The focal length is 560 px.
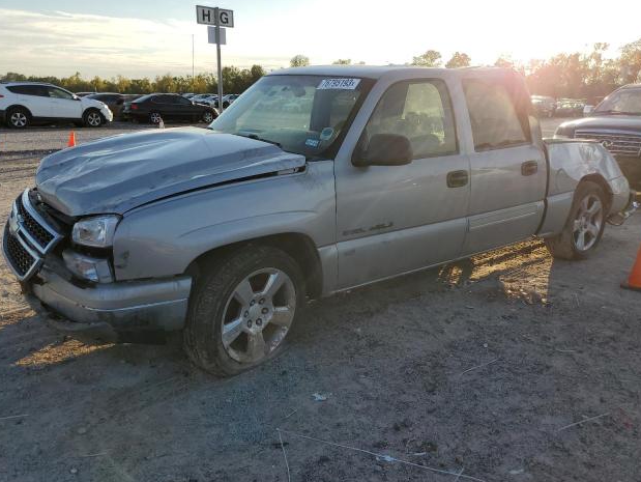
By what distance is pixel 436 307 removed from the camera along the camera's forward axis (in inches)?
176

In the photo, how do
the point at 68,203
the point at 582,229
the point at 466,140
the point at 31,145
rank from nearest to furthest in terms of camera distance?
the point at 68,203, the point at 466,140, the point at 582,229, the point at 31,145

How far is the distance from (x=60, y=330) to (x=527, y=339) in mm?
3003

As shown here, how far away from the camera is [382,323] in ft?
13.7

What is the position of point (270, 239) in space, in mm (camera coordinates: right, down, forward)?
(-296, -6, 3350)

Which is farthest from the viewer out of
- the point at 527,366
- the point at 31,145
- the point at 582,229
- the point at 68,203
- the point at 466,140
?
the point at 31,145

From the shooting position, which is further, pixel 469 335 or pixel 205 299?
pixel 469 335

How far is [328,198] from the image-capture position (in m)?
3.45

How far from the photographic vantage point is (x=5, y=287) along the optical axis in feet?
15.1

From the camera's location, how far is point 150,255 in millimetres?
2828

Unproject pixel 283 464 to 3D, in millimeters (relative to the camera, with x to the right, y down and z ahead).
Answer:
(-173, 1039, 2609)

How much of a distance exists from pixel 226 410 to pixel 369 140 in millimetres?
1879

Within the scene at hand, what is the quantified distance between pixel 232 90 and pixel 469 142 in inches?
2111

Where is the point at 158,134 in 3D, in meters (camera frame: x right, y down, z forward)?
(-1.15, -0.76, 3.99)

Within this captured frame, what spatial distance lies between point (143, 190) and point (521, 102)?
3.37 m

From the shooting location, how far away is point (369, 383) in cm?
334

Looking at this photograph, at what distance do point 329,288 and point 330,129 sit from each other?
1046mm

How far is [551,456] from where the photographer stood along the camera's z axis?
2691 millimetres

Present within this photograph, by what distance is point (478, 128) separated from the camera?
4349mm

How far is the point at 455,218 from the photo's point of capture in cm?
424

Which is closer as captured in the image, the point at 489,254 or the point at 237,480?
the point at 237,480

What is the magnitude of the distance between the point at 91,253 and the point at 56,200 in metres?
0.47

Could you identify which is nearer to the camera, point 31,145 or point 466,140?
point 466,140
